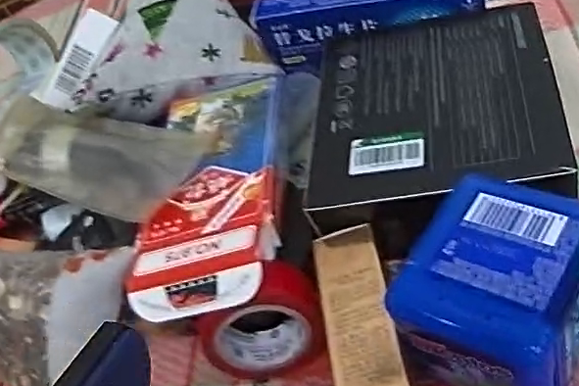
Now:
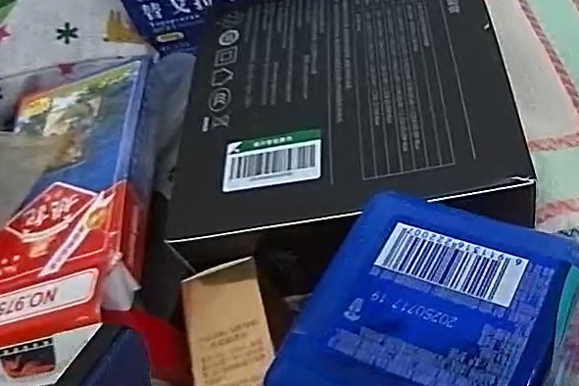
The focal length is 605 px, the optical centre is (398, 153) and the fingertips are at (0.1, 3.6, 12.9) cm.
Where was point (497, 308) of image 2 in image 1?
[546, 246]
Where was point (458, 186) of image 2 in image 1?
[522, 173]
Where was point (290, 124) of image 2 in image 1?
[400, 127]
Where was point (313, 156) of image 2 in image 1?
[418, 150]
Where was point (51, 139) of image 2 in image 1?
[203, 134]
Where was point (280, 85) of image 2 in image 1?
[391, 99]
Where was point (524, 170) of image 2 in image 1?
[570, 163]
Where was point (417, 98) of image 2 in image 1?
[494, 111]
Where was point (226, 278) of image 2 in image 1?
[347, 240]
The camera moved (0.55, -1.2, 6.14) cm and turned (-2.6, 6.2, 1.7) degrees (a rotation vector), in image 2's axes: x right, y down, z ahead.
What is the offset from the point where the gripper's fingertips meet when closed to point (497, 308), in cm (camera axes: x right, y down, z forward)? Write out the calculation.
Same point in image 1: (546, 246)
Lens distortion: small
With the camera's turn undone = (546, 246) rotated by (2.6, -6.2, -1.7) degrees = (480, 213)
Parallax in y = 213 − 308 = -95 px
Pixels from centre = 213 − 153 = 60 px
Depth = (focal length × move down − pixels from centre × move ahead) / parallax = (605 × (-1.2) − 60 × 6.14) / (-95) = (-726 − 368.4) / (-95) = -1094.4 / (-95) = 11.5 cm
Right of the camera = (x − centre x) × depth / focal length = (497 − 398) × 11.5 / 605 = 1.9 cm
Down from the camera = (y − centre y) × depth / focal length = (308 − 153) × 11.5 / 605 = 2.9 cm
From the fingertips = (right, down, depth) − fingertips = (1.9, 2.9, 11.5) − (0.1, 3.6, 12.9) = (1.8, -0.7, -1.4) cm
Between the fingers? yes
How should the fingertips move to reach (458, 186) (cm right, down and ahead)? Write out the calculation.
Same point in image 1: (522, 173)
Lens distortion: small
With the camera's turn undone = (522, 173) rotated by (2.6, -6.2, -1.7) degrees = (455, 143)
Parallax in y = 143 − 186 = -43 px
Pixels from centre = 143 − 153 = -10 px
Depth = (focal length × move down − pixels from centre × move ahead) / parallax = (605 × (-1.2) − (-10) × 6.14) / (-43) = (-726 − (-61.4)) / (-43) = -664.6 / (-43) = 15.5 cm
Right of the camera = (x − centre x) × depth / focal length = (458 − 398) × 15.5 / 605 = 1.5 cm
Down from the camera = (y − centre y) × depth / focal length = (186 − 153) × 15.5 / 605 = 0.8 cm
From the fingertips = (right, down, depth) − fingertips = (1.5, 0.8, 15.5) − (0.1, 3.6, 12.9) = (1.4, -2.8, 2.6) cm
Between the fingers? no
